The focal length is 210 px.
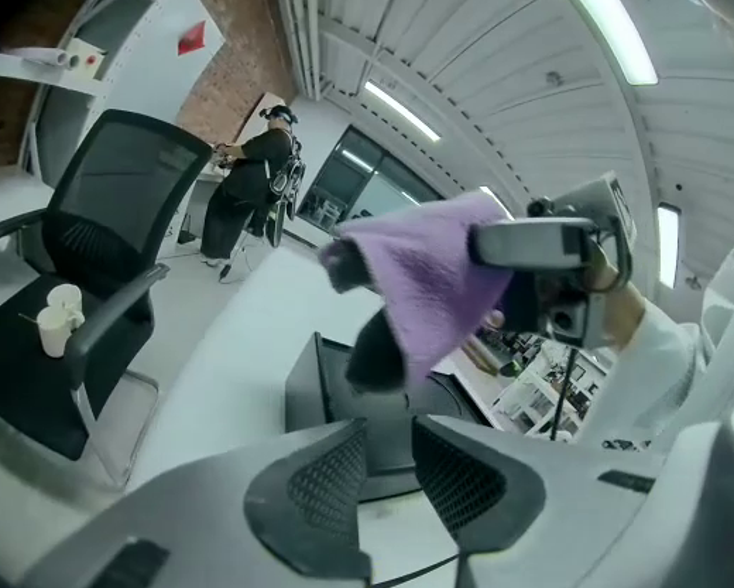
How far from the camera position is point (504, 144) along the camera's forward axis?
87.37 inches

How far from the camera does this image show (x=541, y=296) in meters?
0.152

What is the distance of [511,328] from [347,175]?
4891 millimetres

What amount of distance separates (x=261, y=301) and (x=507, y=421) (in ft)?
11.204

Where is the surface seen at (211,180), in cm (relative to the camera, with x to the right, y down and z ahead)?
(-142.6, -105.2, 164.0)

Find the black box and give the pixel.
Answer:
(308, 392)

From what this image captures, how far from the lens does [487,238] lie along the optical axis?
0.110 meters

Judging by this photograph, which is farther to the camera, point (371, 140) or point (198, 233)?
point (371, 140)

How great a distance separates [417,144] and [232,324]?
4.902 metres

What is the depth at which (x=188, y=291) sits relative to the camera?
1.425 m

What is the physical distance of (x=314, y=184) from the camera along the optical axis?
4.217 metres

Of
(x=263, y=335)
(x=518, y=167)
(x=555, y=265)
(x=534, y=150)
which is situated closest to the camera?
(x=555, y=265)

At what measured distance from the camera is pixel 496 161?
2.513 m

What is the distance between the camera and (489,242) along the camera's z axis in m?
0.110

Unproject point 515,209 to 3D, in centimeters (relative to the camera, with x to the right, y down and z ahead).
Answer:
(265.0, -158.8, 324.6)

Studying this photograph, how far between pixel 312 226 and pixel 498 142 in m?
3.664

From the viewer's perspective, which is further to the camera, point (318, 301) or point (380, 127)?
point (380, 127)

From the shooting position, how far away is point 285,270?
1.838 ft
